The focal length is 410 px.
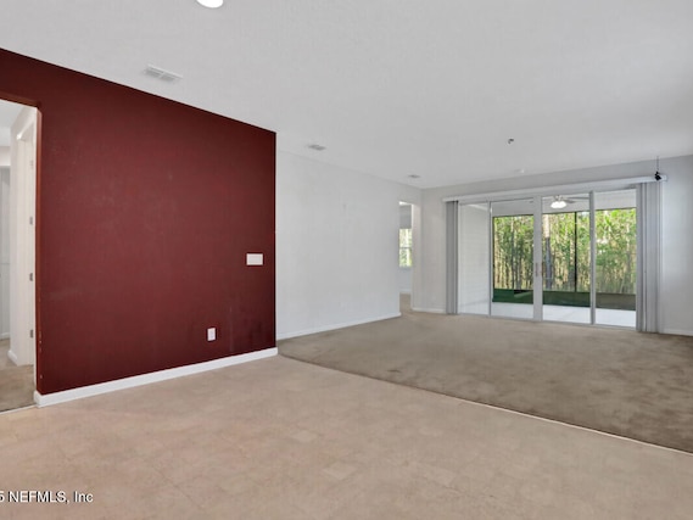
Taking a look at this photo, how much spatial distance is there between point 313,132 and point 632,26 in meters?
3.25

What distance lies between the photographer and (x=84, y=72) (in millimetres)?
3384

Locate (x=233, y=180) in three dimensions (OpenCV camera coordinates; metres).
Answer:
(-1.25, -0.88, 4.49)

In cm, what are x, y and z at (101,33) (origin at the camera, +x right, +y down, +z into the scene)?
(-168, -156, 280)

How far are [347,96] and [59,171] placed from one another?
255 centimetres

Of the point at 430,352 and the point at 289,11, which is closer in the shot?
the point at 289,11

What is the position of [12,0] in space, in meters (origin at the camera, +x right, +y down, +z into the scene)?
(-1.99, -1.55, 2.44)

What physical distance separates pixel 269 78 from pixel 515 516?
138 inches

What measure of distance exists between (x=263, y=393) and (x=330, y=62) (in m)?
2.77

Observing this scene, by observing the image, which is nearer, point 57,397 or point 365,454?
point 365,454

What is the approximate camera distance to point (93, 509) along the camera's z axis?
1851 mm

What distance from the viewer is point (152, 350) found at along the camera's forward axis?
3.80 metres

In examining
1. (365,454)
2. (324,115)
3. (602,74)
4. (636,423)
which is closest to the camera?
(365,454)

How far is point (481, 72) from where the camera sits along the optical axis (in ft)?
11.0

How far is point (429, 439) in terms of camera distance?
2574mm

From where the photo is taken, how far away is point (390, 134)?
5048 millimetres

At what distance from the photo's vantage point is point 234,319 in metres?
4.48

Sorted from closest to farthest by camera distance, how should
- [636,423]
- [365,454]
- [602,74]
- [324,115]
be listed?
[365,454] < [636,423] < [602,74] < [324,115]

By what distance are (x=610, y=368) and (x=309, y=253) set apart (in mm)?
4060

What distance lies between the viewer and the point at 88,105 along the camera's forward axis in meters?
3.44

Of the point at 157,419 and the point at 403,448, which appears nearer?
the point at 403,448

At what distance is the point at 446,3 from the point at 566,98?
2080 millimetres

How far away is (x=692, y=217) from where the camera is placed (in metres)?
5.91
